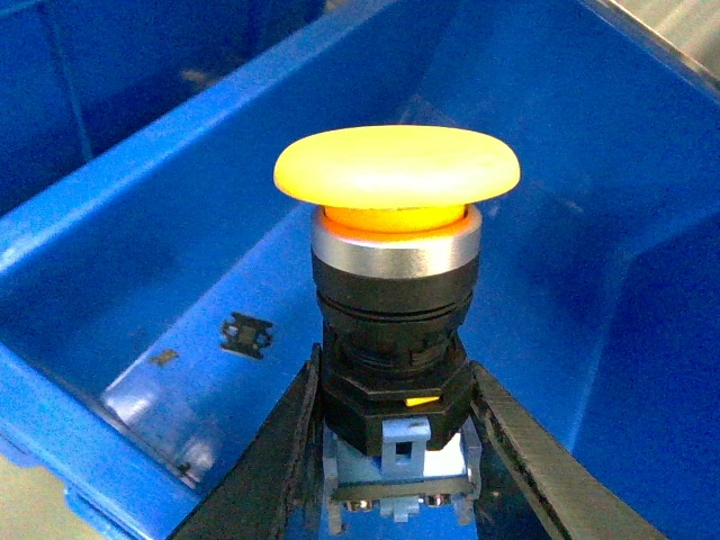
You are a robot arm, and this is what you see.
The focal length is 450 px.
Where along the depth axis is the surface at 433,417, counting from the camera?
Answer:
Approx. 79 mm.
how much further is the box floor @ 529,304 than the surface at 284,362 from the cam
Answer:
Approx. 101 mm.
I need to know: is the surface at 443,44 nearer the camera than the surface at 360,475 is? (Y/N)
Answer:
N.
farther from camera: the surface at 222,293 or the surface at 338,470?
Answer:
The surface at 222,293.
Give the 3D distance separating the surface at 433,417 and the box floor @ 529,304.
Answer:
Approx. 357 mm.
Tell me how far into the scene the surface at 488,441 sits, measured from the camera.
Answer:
Approx. 77 mm.
